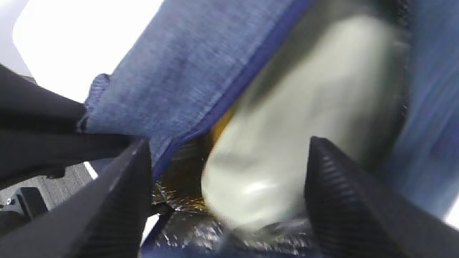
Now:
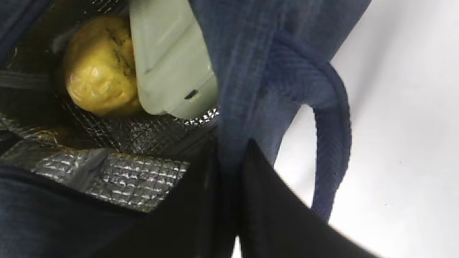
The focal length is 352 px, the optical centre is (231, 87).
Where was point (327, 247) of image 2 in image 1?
on the gripper
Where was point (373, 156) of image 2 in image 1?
out of view
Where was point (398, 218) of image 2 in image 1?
out of view
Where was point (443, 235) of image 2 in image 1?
out of view
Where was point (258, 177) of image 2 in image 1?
on the gripper
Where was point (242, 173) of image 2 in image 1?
on the gripper
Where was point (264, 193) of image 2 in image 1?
on the gripper
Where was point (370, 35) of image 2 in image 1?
out of view
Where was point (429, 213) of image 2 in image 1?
out of view
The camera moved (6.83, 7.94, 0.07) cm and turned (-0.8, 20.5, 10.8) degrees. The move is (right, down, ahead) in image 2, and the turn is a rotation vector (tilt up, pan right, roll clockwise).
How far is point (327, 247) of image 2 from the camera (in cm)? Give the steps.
Same point in image 1: it moves with the camera, so can't triangulate
Depth by eye ≈ 6.3 cm
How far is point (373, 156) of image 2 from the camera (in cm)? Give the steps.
Same point in image 1: out of view, so can't triangulate
Depth by eye ≈ 25.9 cm
